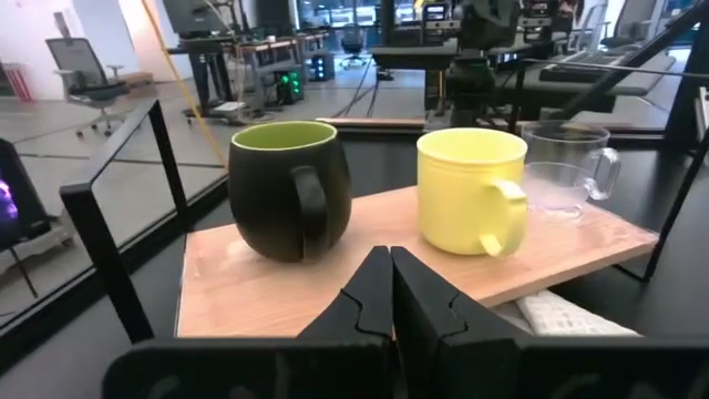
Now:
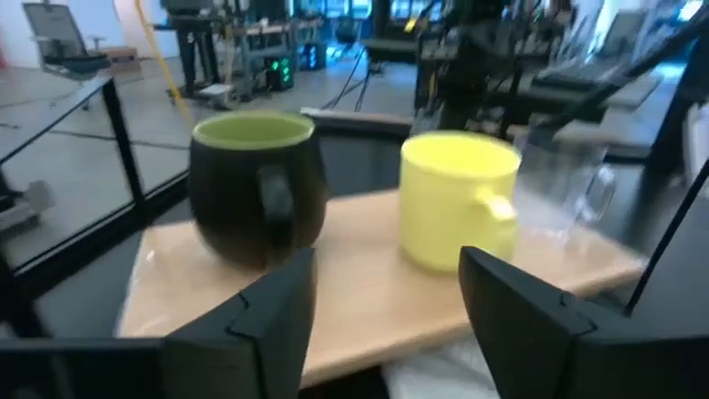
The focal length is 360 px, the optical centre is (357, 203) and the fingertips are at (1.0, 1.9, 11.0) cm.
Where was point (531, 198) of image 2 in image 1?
[541, 184]
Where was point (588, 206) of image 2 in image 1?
[597, 187]
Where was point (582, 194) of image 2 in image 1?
[590, 177]
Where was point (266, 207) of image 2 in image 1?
[302, 203]
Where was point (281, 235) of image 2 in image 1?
[320, 226]
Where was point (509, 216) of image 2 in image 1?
[518, 196]
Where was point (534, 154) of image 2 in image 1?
[542, 143]
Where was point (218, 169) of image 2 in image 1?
[256, 172]
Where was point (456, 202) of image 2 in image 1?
[470, 189]
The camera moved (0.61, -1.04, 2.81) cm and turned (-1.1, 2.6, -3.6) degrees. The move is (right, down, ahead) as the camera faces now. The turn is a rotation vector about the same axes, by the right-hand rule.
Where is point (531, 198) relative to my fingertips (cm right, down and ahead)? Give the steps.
Match in image 1: (541, 184)
Lens distortion: small, but the point shifts too little to triangulate reliably
Depth by eye ≈ 32.5 cm
Right of the camera = (x - centre x) · depth / focal length = (531 - 357) · 32.5 / 360 = 15.7 cm
Down from the camera = (y - centre y) · depth / focal length = (198 - 203) · 32.5 / 360 = -0.5 cm
Offset = (right, down, depth) - fingertips = (15.7, -0.5, 32.5) - (1.0, 1.9, 11.0) = (14.7, -2.4, 21.5) cm
Between the fingers? no
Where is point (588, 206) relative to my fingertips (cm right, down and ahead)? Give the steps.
Match in image 1: (597, 187)
Lens distortion: small
Corrected for the turn = (597, 187) rotated by (1.1, -2.6, 3.6) degrees = (575, 195)
Parallax in x = 575 - 588 = -13 px
Pixels from centre = 575 - 357 = 218 px
Depth = (focal length · move right - pixels from centre · move ahead) / parallax = (360 · 0.61 - 218 · 2.81) / (-13) = (219.6 - 612.58) / (-13) = -392.98 / (-13) = 30.2 cm
Right of the camera ≈ 19.6 cm
Down from the camera ≈ 0.3 cm
Offset = (right, down, depth) - fingertips = (19.6, 0.3, 30.2) - (1.0, 1.9, 11.0) = (18.6, -1.6, 19.2) cm
Between the fingers? no
